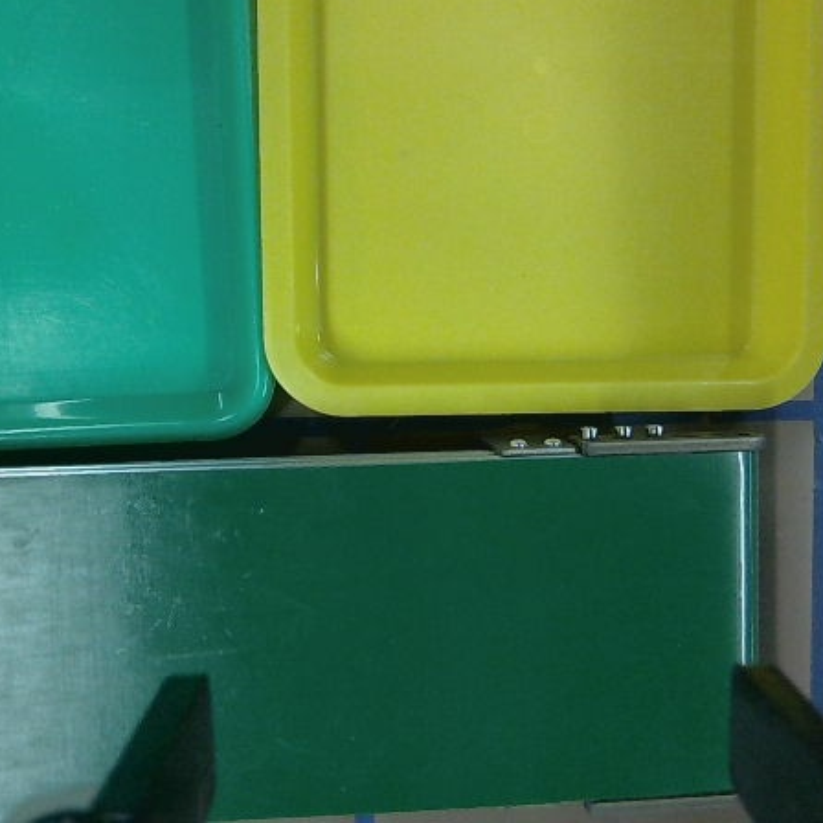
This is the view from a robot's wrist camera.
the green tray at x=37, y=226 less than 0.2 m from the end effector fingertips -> no
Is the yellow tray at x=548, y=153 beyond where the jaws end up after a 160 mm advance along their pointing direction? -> yes
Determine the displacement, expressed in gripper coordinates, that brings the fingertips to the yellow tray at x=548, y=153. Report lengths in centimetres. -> 5.8 cm to the right / 14.0 cm up / 27.3 cm forward
